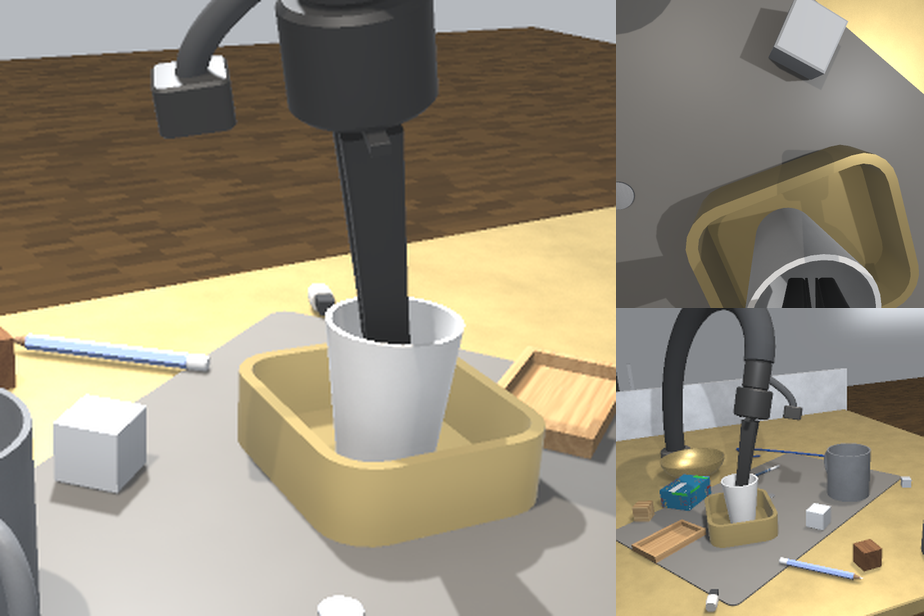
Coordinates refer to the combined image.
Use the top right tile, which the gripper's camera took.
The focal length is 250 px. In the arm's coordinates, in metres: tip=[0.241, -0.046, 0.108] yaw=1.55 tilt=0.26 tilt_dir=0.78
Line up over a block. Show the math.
Block: pixel (808, 38)
Where the gripper would land: (787, 234)
Error right in the image ≈ 0.009 m
Error up in the image ≈ 0.139 m
Image right, in the arm's axes = (cos(yaw), sin(yaw)) = (cos(1.55), sin(1.55)) = (0.021, 1.000)
Image up, in the arm's axes = (-sin(yaw), cos(yaw)) = (-1.000, 0.021)
Move = error right × image right + error up × image up = 0.009 × (0.021, 1.000) + 0.139 × (-1.000, 0.021) = (-0.139, 0.012) m
Goal = tip + move = (0.241, -0.046) + (-0.139, 0.012) = (0.102, -0.034) m
Distance to move = √((-0.139)² + 0.012²) = 0.140 m
Lined up before the move (within 0.02 m)? 0.140 ≥ 0.02, so no
